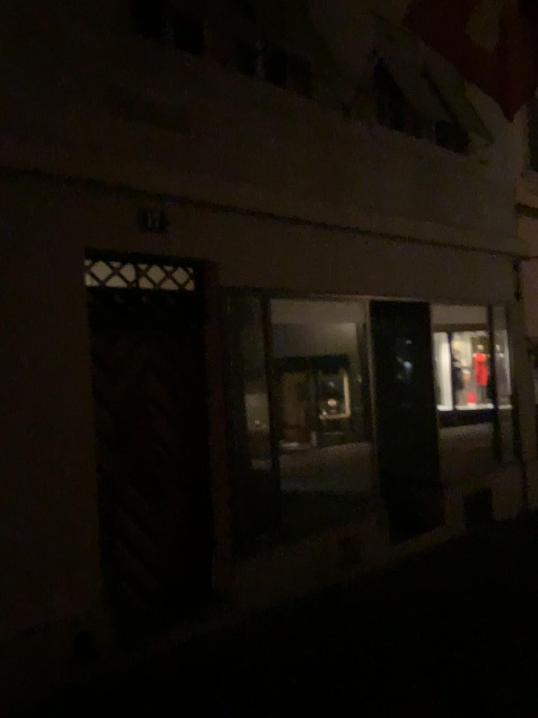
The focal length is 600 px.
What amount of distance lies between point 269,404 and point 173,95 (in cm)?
224

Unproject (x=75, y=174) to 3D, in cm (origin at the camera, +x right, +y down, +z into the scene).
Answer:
(-109, -101, 343)

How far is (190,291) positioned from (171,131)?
1.08m

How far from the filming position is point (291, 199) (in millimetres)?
4734

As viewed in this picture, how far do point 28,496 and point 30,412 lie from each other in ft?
1.47

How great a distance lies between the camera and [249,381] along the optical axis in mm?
4391

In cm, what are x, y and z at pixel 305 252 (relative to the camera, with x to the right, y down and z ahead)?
(30, -79, 484)

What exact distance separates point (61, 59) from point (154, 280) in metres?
1.44

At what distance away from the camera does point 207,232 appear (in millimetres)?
4180

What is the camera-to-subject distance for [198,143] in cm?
412

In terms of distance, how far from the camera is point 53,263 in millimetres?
3389

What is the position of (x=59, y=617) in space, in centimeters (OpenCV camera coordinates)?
(-115, 146, 332)

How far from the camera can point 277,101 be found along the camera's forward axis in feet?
15.6

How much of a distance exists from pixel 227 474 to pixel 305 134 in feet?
9.21

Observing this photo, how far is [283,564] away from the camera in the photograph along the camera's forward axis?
450 cm

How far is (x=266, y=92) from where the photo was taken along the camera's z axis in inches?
183

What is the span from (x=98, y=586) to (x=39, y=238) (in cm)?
202

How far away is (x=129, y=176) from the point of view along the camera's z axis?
3648mm
